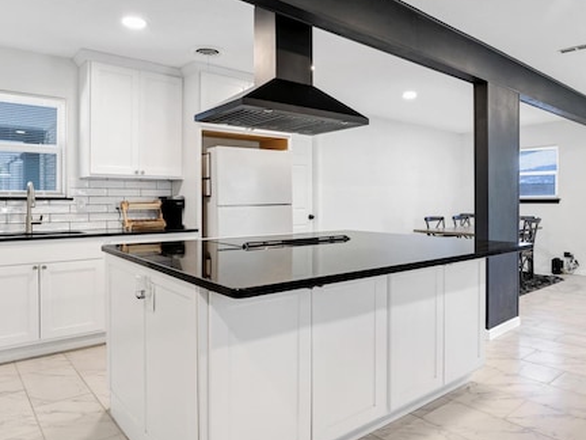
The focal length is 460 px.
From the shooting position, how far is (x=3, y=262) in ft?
11.5

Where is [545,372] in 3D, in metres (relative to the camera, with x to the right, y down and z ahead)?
(1.72, 1.03, 2.99)

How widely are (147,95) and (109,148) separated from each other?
0.60 metres

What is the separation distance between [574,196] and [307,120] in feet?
19.9

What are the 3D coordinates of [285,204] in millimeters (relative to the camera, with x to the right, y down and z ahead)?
(-62, -158, 4580)

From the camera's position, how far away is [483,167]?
11.8 ft

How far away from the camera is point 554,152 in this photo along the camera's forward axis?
23.1 feet

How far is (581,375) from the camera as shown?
2912 millimetres

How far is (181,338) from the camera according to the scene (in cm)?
177

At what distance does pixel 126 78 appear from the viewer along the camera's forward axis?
13.7 ft

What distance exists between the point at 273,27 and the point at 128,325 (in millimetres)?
1664

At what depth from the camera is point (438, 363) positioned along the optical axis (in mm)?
2497

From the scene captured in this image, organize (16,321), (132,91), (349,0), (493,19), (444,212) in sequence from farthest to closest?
1. (444,212)
2. (132,91)
3. (16,321)
4. (493,19)
5. (349,0)

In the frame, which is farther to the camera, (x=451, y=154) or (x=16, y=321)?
(x=451, y=154)

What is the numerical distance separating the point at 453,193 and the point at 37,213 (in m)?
6.81

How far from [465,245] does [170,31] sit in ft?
8.62

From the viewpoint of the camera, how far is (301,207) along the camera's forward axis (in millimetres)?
6025

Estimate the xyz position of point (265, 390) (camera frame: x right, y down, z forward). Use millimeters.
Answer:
(-100, 648, 1787)

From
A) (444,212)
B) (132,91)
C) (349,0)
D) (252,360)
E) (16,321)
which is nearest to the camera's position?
(252,360)

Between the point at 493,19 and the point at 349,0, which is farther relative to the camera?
the point at 493,19

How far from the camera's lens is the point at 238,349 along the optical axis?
1710mm

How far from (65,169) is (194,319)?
3.22m
